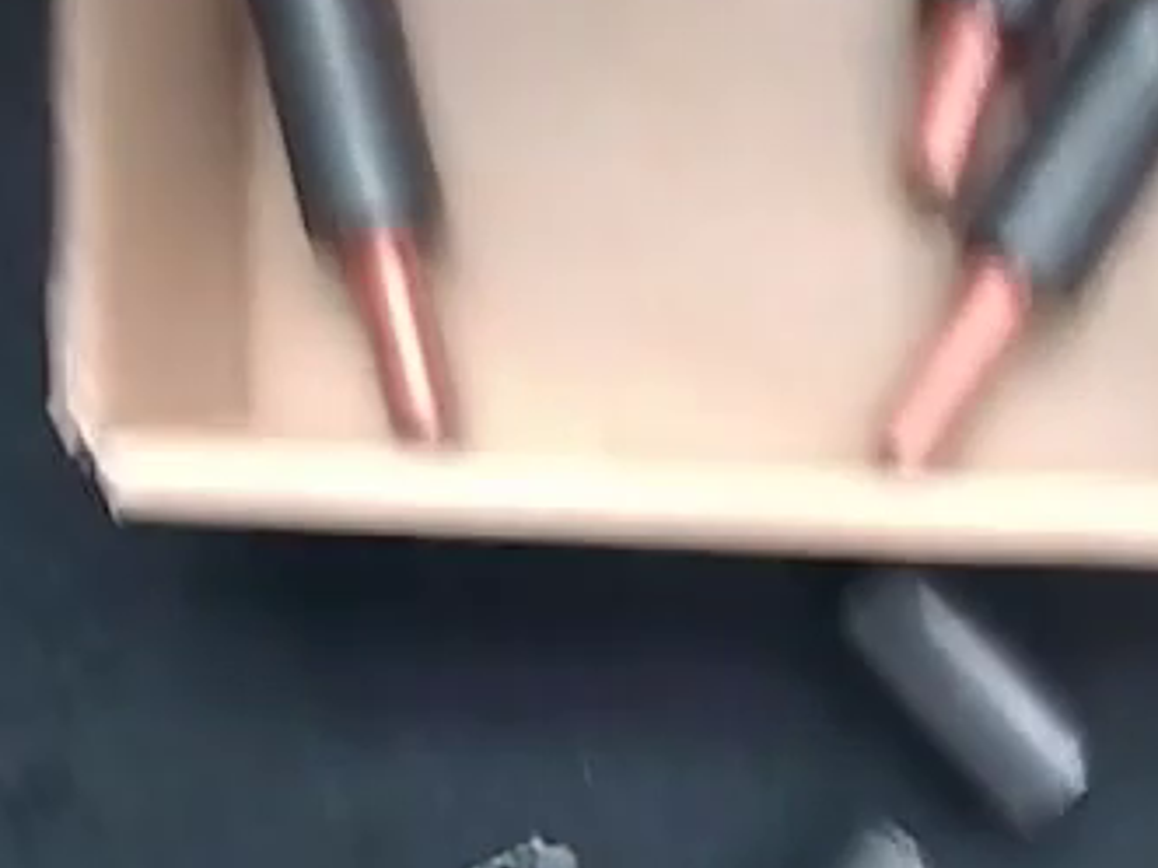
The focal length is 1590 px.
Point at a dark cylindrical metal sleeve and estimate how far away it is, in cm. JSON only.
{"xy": [1142, 64], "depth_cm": 18.3}
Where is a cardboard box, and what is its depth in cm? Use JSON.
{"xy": [659, 26], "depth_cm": 20.6}
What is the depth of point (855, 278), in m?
0.205
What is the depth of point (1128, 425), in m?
0.203
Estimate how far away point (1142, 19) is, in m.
0.185
